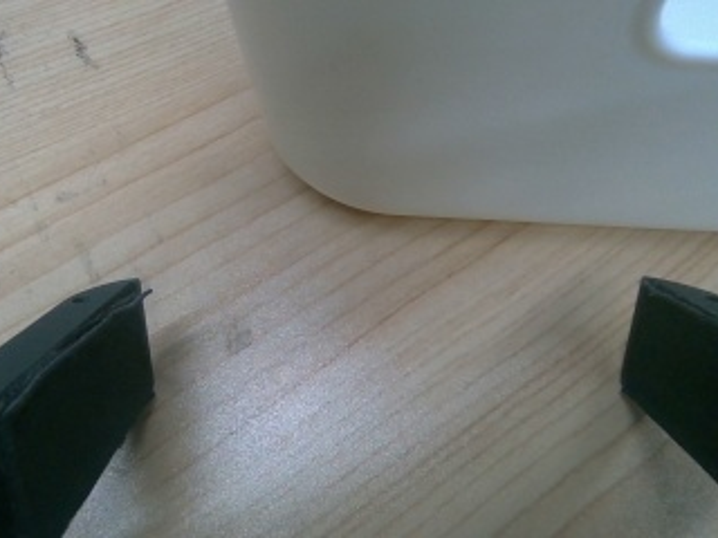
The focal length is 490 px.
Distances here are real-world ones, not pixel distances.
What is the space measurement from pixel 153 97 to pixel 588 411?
0.426 ft

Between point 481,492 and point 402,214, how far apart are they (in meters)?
0.059

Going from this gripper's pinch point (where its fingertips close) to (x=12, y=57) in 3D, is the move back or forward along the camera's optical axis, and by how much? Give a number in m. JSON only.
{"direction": "forward", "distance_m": 0.020}

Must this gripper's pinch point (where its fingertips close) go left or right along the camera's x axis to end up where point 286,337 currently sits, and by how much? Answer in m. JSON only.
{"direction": "left", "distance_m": 0.020}

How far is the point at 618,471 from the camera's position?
9.3 cm

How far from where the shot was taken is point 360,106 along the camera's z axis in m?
0.085

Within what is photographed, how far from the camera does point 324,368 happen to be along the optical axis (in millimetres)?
100

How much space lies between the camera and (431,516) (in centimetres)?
8.9

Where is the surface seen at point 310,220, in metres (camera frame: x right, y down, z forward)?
(-0.012, -0.011, 0.115)

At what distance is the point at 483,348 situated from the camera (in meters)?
0.104

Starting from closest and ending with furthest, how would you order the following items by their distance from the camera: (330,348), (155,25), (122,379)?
(122,379), (330,348), (155,25)

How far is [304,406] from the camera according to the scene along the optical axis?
0.318 feet

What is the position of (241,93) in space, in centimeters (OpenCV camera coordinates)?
(-3.2, -4.8, 13.1)

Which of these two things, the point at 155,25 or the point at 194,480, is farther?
the point at 155,25

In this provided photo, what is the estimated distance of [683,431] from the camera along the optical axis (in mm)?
78

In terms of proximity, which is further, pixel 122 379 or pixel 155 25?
pixel 155 25

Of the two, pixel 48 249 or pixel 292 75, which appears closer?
pixel 292 75

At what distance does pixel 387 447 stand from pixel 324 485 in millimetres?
14

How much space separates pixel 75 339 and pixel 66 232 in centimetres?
5.7

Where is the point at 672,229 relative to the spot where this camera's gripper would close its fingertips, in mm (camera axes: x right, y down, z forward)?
(70, -17, 4)

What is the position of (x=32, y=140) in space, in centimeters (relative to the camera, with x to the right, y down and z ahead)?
(-8.5, -3.4, 12.2)

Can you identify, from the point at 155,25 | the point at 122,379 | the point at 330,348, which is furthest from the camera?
the point at 155,25

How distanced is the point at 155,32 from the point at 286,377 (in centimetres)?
11.1

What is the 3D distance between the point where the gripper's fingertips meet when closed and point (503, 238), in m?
0.033

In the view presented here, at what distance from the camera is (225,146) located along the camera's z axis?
0.404 ft

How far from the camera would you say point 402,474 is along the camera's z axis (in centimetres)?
9.2

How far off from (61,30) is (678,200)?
170mm
